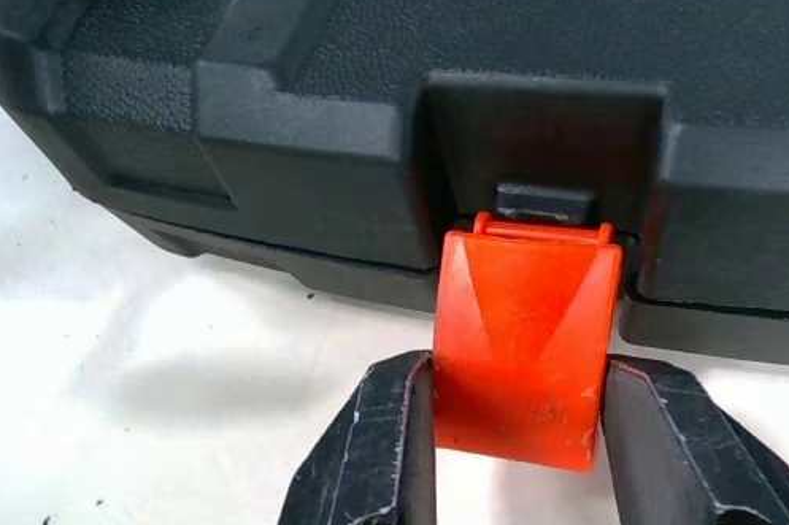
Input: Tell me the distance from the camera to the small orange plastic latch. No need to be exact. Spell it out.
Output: Ten centimetres
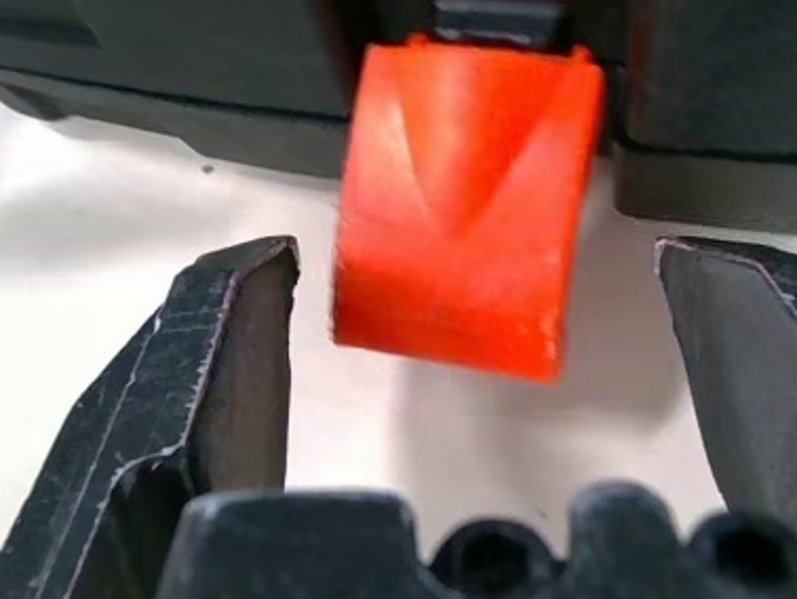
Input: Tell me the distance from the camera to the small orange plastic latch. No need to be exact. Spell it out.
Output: Ten centimetres
